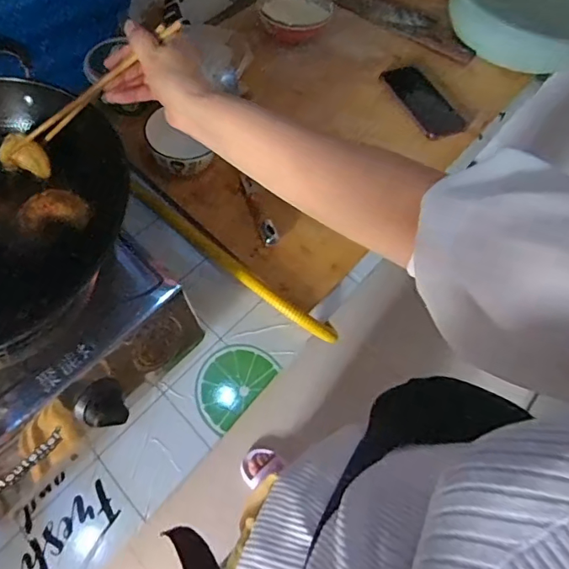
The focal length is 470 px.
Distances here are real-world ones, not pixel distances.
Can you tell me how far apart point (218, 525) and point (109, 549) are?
71.4 centimetres

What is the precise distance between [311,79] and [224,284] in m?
0.42

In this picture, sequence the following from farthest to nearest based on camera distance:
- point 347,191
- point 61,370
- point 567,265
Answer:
1. point 61,370
2. point 347,191
3. point 567,265

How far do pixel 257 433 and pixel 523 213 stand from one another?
1.09 meters

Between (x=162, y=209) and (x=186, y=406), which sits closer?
(x=186, y=406)

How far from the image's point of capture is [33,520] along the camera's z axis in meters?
0.52

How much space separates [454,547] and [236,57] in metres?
0.76

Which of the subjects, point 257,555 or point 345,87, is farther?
point 345,87

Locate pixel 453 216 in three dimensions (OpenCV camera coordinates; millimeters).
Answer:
(111, -50, 346)

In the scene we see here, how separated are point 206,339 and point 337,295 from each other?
20.2 centimetres

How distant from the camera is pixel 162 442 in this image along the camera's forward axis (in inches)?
22.77

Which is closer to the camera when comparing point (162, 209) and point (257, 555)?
point (257, 555)

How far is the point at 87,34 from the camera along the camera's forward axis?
64.1cm

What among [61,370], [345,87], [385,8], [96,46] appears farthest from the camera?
[385,8]

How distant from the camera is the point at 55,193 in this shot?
1.603 ft

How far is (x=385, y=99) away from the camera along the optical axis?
84.9cm

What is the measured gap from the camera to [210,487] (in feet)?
4.01

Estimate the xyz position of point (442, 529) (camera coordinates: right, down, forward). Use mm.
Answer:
(64, 103, 244)

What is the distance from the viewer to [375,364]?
1.39 metres

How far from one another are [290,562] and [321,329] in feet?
1.02

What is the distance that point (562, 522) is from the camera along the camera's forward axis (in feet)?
0.71

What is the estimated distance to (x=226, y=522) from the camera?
3.949ft

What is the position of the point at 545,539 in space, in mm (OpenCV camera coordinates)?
(93, 91, 215)
